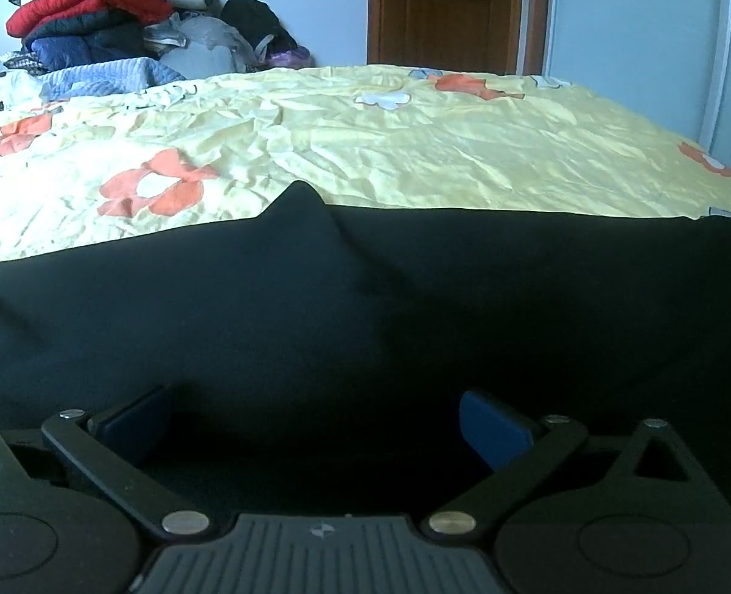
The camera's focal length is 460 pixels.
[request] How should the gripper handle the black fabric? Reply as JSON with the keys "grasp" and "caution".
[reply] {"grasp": "pinch an edge or a raised fold between the fingers", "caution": "lift slowly so the cloth underneath isn't caught as well"}
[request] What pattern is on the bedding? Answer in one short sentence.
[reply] It has large orange flowers and some smaller pale ones.
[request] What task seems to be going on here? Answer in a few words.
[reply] Probably handling or folding dark fabric
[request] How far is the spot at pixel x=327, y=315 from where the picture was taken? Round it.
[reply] 16 centimeters
